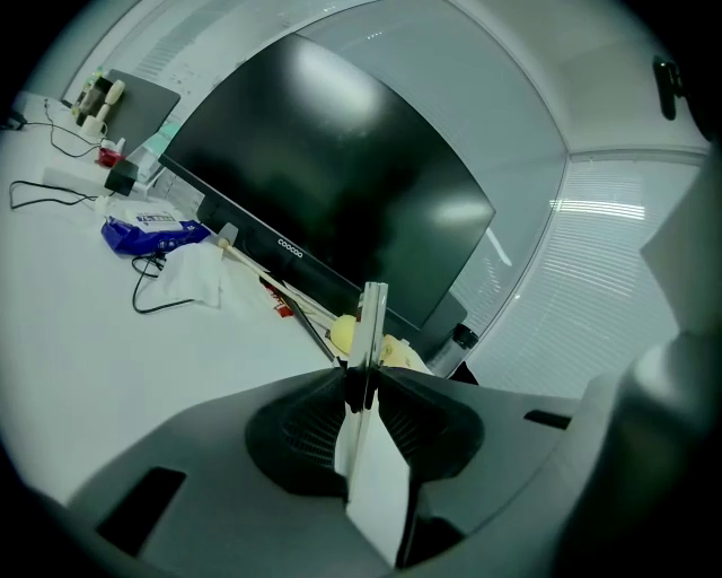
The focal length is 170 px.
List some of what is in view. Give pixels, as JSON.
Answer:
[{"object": "card", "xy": [367, 339]}]

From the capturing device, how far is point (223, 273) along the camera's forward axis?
0.740 ft

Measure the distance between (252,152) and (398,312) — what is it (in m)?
0.373

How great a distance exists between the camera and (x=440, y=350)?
407 millimetres

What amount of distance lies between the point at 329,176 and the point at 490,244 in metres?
0.597

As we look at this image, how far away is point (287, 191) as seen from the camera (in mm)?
222

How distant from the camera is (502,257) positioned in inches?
21.94

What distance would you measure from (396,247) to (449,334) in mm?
290

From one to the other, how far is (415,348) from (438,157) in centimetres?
50.2

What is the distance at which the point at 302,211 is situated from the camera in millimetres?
237

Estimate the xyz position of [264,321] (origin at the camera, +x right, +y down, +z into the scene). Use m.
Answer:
(-0.146, 0.052, 0.237)

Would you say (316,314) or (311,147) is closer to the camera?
(311,147)

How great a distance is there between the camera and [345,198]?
246 mm

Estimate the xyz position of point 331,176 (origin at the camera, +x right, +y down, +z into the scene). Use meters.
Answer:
(-0.045, -0.169, 0.232)

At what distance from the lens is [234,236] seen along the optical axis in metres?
0.317

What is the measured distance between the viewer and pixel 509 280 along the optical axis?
0.599 m

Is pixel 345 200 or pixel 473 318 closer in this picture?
pixel 345 200

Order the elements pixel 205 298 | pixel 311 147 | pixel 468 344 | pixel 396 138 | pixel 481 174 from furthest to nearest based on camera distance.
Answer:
pixel 481 174 → pixel 468 344 → pixel 396 138 → pixel 311 147 → pixel 205 298
